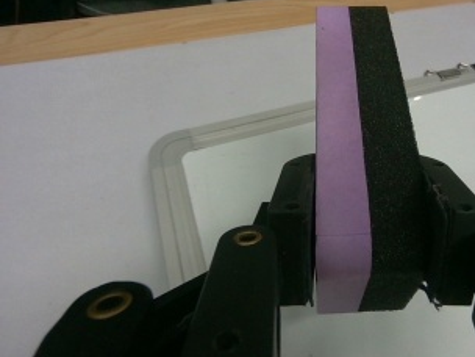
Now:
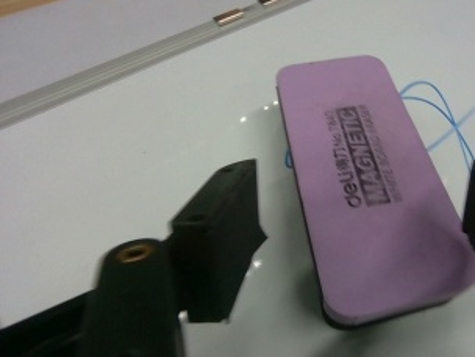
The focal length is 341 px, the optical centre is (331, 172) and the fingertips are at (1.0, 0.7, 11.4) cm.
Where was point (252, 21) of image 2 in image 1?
[465, 82]
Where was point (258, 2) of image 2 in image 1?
[471, 66]
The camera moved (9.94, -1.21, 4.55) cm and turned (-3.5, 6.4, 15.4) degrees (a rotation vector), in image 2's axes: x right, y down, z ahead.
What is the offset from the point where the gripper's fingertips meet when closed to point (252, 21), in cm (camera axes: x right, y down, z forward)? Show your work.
Match in image 1: (465, 82)
Lens distortion: small
Corrected for the turn = (465, 82) rotated by (3.5, -6.4, -15.4) degrees = (395, 36)
Shift in x = 395 − 252 = 143 px
Pixels from centre = 395 − 331 = 64 px
Depth = (focal length × move right − pixels from centre × move ahead) ÷ shift = (341 × 9.94 − 64 × 4.55) ÷ 143 = (3389.54 − 291.2) ÷ 143 = 3098.34 ÷ 143 = 21.7 cm
Right of the camera = (x − centre x) × depth ÷ focal length = (252 − 331) × 21.7 ÷ 341 = -5.0 cm
Down from the camera = (y − centre y) × depth ÷ focal length = (21 − 172) × 21.7 ÷ 341 = -9.6 cm
From the fingertips = (right, down, depth) − fingertips = (-5.0, -9.6, 21.7) − (1.0, 0.7, 11.4) = (-6.0, -10.3, 10.3) cm
Would closing now pinch that exact spot? no
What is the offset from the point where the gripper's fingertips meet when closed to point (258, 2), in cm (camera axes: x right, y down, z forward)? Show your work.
Match in image 1: (471, 66)
Lens distortion: small
Corrected for the turn = (471, 66) rotated by (3.5, -6.4, -15.4) degrees = (396, 19)
Shift in x = 396 − 258 = 138 px
Pixels from centre = 396 − 331 = 65 px
Depth = (focal length × move right − pixels from centre × move ahead) ÷ shift = (341 × 9.94 − 65 × 4.55) ÷ 138 = (3389.54 − 295.75) ÷ 138 = 3093.79 ÷ 138 = 22.4 cm
Right of the camera = (x − centre x) × depth ÷ focal length = (258 − 331) × 22.4 ÷ 341 = -4.8 cm
Down from the camera = (y − centre y) × depth ÷ focal length = (2 − 172) × 22.4 ÷ 341 = -11.2 cm
From the fingertips = (right, down, depth) − fingertips = (-4.8, -11.2, 22.4) − (1.0, 0.7, 11.4) = (-5.8, -11.9, 11.0) cm
Would closing now pinch that exact spot? no
